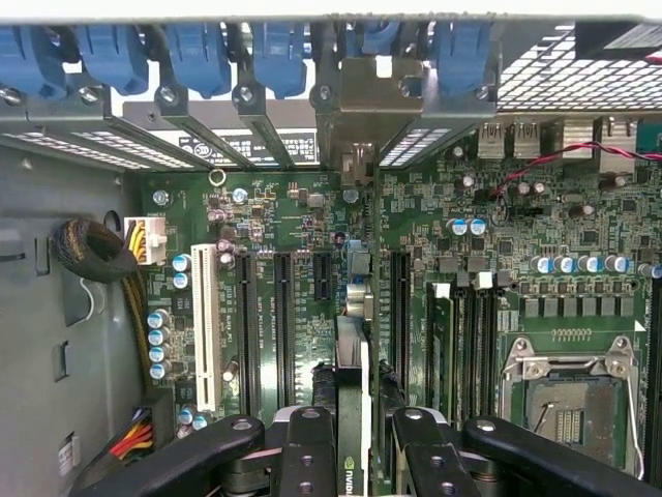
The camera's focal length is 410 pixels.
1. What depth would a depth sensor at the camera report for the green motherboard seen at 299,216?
The green motherboard seen at 299,216 sits about 0.216 metres away.
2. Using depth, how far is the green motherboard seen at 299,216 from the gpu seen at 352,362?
Somewhere around 0.095 metres.
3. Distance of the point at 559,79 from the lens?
Depth: 0.138 metres.
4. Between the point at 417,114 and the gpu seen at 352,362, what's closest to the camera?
Closer: the point at 417,114
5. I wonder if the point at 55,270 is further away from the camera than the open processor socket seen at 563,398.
No.
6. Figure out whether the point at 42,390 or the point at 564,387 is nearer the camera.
The point at 42,390, I think.
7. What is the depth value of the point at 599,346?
It's about 0.222 metres away.
